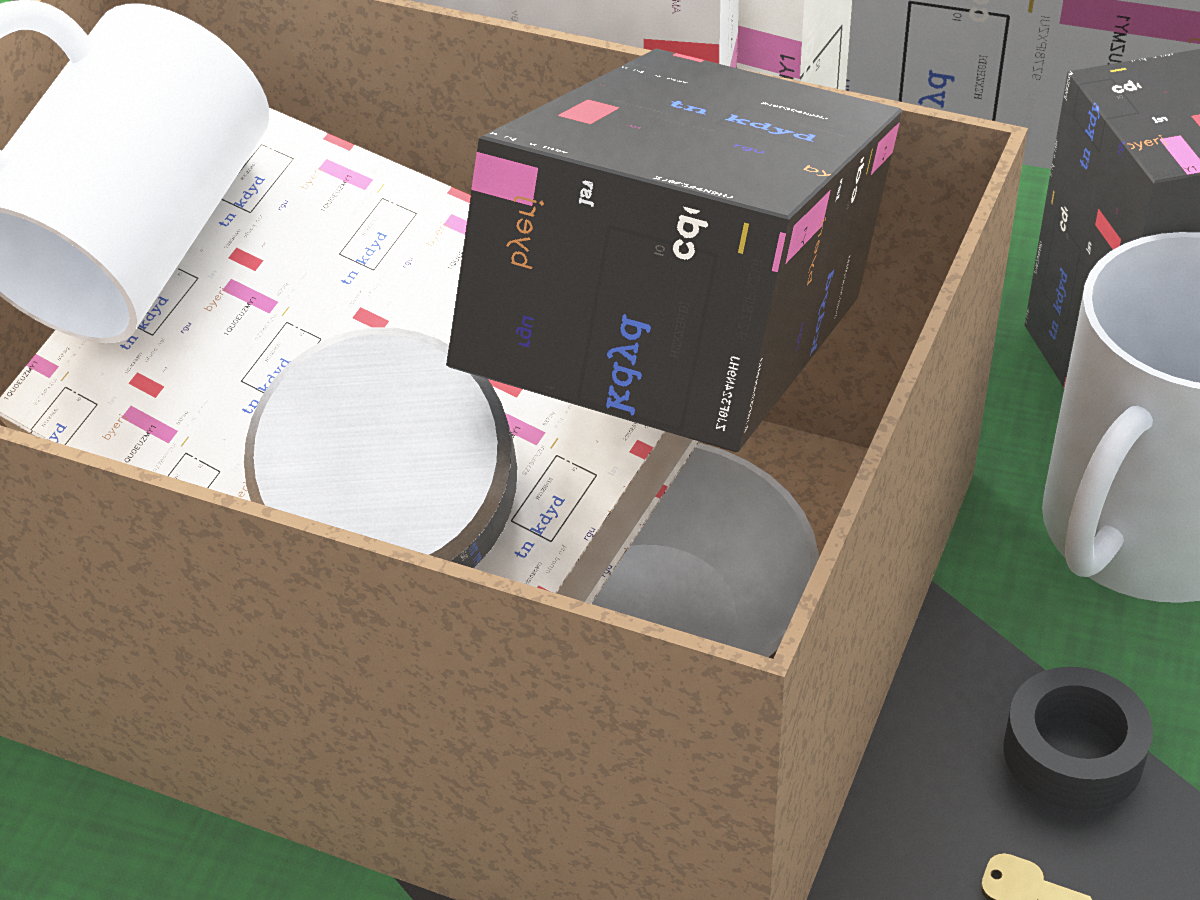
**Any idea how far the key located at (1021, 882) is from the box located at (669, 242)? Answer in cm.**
Roughly 26.2 centimetres.

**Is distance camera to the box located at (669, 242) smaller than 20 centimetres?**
nope

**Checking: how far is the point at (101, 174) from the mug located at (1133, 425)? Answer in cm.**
Roughly 36.4 centimetres.

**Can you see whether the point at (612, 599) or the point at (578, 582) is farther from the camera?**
The point at (612, 599) is the more distant one.

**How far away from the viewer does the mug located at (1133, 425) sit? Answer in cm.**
The depth is 65.9 centimetres.

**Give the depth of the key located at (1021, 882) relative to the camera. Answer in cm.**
Roughly 63.6 centimetres from the viewpoint.

